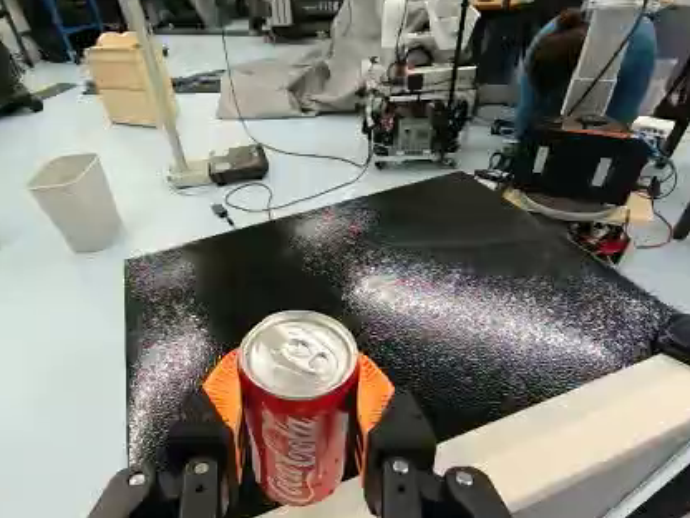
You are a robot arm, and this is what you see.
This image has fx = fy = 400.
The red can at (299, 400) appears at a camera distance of 16.9 cm.
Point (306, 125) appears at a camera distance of 316.9 cm.
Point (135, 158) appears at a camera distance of 280.1 cm.
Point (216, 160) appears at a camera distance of 247.0 cm.
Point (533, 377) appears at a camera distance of 31.3 cm.
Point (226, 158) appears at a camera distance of 247.8 cm.
